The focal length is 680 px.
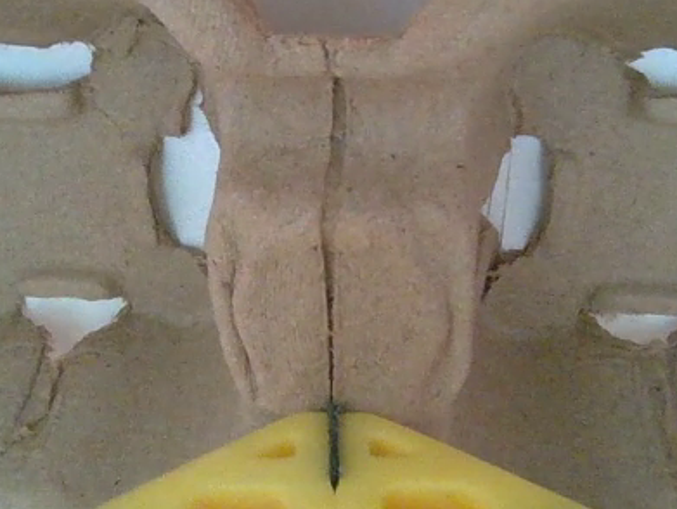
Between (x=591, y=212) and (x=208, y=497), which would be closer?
(x=208, y=497)

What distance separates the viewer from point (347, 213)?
0.080 metres

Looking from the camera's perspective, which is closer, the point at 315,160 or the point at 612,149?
the point at 315,160

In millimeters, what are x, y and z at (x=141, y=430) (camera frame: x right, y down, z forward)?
(-36, 32, 127)

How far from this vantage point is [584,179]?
0.383 ft

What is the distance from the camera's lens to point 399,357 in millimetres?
89

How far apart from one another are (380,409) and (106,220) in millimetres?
64

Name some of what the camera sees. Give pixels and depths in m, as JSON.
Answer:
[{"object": "brown pulp cup carrier", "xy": [4, 208], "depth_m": 0.125}]

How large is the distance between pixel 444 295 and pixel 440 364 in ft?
0.034

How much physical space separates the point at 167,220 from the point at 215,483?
0.064m

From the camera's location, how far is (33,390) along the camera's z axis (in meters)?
0.131

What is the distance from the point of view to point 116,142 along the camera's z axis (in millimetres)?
117

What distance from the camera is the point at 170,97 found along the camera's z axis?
0.112 metres

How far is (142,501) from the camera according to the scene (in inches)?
2.72

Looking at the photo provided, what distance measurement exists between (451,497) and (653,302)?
0.074 metres

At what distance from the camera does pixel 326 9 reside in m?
0.106

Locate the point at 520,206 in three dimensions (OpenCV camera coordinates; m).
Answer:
(0.032, -0.009, 0.122)

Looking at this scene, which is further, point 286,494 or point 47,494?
point 47,494
